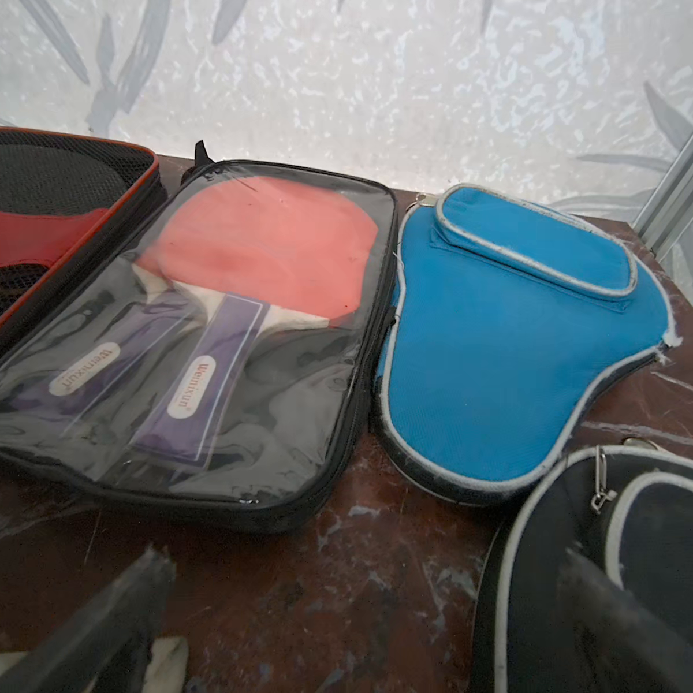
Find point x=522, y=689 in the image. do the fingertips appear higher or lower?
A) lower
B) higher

B)

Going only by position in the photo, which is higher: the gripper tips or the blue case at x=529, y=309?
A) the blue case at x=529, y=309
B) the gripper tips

A)

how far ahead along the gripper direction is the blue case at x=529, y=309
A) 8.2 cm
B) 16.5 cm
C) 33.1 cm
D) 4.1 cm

B)

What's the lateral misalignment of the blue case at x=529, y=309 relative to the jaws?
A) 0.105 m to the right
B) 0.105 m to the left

A)

